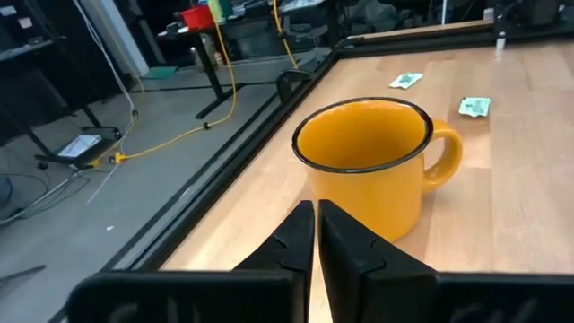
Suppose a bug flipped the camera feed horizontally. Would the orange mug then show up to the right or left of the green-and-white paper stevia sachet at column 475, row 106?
Right.
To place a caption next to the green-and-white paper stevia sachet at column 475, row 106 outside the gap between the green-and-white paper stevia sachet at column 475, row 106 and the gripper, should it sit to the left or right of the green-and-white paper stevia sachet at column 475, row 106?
Right.
